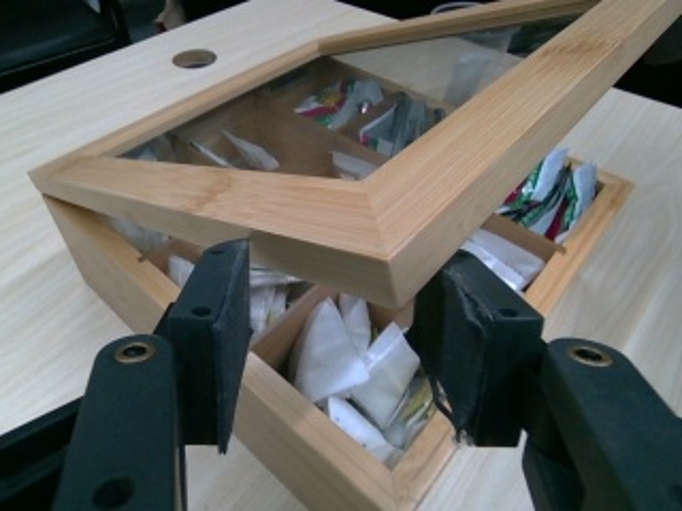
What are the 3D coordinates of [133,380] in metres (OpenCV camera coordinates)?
(-0.028, 0.017, 0.060)

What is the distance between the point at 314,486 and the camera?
181mm

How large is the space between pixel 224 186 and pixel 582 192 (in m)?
0.21

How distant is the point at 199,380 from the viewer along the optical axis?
72 mm

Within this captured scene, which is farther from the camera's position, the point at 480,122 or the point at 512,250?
the point at 512,250

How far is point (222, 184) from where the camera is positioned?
130mm

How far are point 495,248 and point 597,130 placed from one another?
10.81 inches

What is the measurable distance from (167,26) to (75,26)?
481 millimetres

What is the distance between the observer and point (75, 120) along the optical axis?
40.7 cm

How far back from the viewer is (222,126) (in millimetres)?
294

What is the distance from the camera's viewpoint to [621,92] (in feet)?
1.62

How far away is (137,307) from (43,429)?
0.568ft

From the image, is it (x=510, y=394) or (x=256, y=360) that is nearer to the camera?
(x=510, y=394)

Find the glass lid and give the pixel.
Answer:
(399,203)

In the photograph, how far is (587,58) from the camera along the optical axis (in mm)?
152

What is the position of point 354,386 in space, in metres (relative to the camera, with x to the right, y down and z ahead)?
(0.005, 0.052, 0.185)

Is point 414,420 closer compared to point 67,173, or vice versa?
point 414,420

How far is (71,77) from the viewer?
0.46 m
